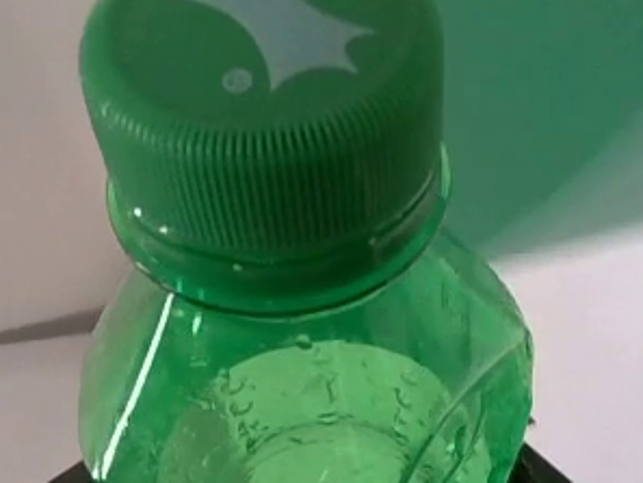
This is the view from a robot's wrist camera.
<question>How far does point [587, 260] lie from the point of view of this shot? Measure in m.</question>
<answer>0.541 m.</answer>
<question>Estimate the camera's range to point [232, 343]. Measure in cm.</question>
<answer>Roughly 9.3 cm from the viewpoint.</answer>
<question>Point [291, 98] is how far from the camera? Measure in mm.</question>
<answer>76 mm from the camera.</answer>
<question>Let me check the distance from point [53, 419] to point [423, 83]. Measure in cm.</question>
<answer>Approximately 105.2 cm.</answer>
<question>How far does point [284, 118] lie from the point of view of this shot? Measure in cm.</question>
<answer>It's 7.5 cm away.</answer>
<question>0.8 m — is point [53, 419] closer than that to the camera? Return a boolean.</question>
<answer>false</answer>
